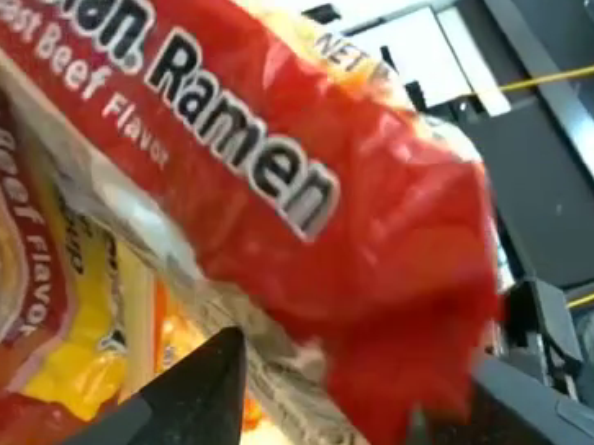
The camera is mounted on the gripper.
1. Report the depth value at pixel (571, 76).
~3.734 m.
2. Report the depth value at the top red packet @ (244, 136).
~0.080 m.
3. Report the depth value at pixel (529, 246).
~3.410 m.
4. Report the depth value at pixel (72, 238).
~0.143 m.
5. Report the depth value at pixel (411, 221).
~0.070 m.
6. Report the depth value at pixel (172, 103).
~0.087 m.
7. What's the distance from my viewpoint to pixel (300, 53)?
~0.081 m.
